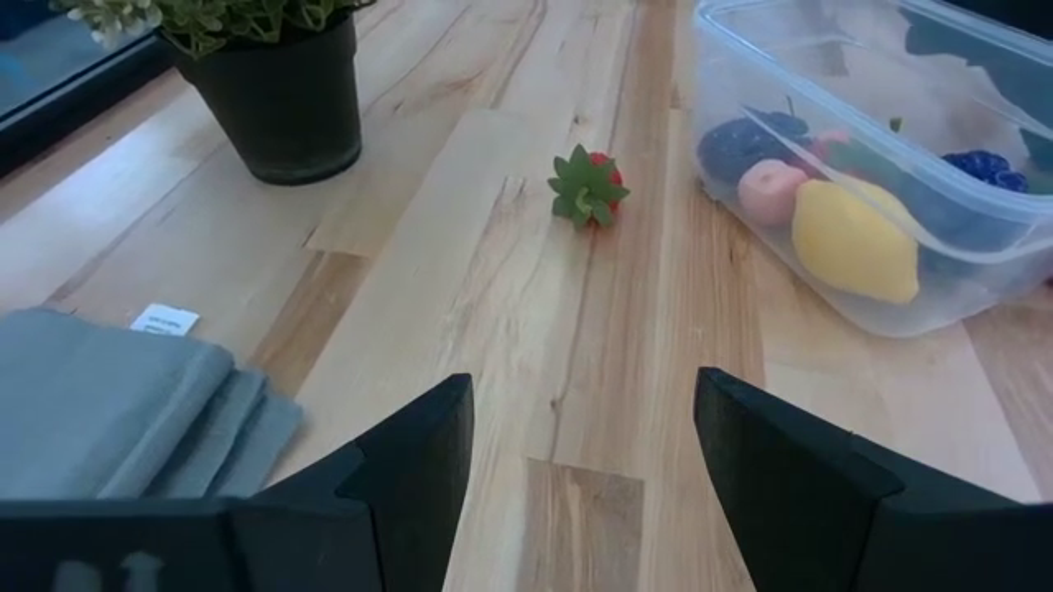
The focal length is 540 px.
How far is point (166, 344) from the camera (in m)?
0.187
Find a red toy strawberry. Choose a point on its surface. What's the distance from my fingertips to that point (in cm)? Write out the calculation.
Where the fingertips would meet: at (581, 395), depth ≈ 11.0 cm
Red toy strawberry: at (586, 186), depth ≈ 25.4 cm
Ahead = object depth - fingertip depth = 25.4 - 11.0 = 14.4 cm
Right of the fingertips ≈ 1.6 cm
Down from the fingertips ≈ -7.4 cm
Total distance = √(ahead² + right² + down²) = √(14.4² + 1.6² + (-7.4)²) = 16.3 cm
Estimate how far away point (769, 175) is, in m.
0.234
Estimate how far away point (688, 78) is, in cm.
38.3
